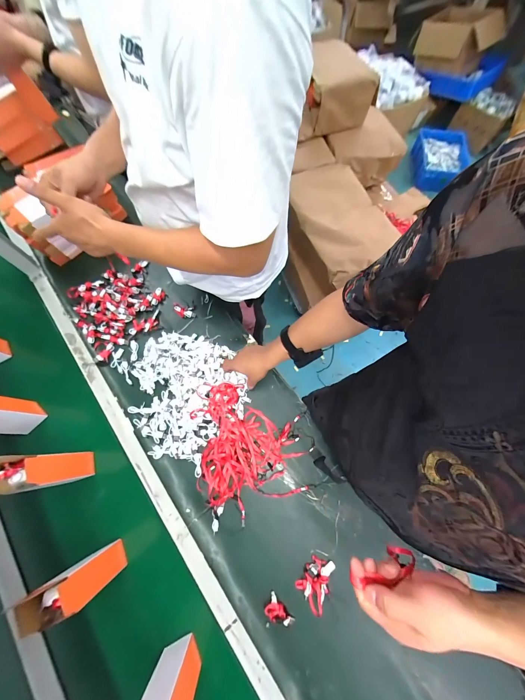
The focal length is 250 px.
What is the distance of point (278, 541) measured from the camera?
1.963ft

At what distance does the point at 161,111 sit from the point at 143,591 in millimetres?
941

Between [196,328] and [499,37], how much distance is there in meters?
2.30

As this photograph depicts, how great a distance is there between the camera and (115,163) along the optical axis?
506 mm

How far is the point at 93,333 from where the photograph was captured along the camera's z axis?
74.4 cm

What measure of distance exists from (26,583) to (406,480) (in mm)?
794

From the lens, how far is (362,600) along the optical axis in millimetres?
315

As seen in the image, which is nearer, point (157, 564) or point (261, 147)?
point (261, 147)

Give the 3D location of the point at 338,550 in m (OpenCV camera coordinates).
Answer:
(0.177, 0.463, 0.588)

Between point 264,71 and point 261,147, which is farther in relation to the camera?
point 261,147

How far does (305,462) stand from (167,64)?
71.8 centimetres

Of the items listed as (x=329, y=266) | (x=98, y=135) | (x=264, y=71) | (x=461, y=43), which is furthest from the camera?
(x=461, y=43)

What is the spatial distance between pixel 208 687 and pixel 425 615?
58.1 cm

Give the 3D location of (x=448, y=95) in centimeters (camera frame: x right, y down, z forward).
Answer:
(114.7, -156.6, 156.4)

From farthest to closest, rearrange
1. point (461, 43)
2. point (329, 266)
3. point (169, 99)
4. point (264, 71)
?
point (461, 43)
point (329, 266)
point (169, 99)
point (264, 71)

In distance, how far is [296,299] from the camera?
135.4 cm

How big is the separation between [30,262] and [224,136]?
84.7 cm

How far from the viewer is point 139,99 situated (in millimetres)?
304

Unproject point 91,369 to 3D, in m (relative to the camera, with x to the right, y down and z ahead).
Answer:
(-0.487, 0.055, 0.722)

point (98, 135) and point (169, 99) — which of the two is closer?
point (169, 99)

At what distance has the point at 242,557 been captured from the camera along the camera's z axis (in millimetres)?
579

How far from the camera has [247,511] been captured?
61.6cm

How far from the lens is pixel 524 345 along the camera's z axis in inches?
7.11
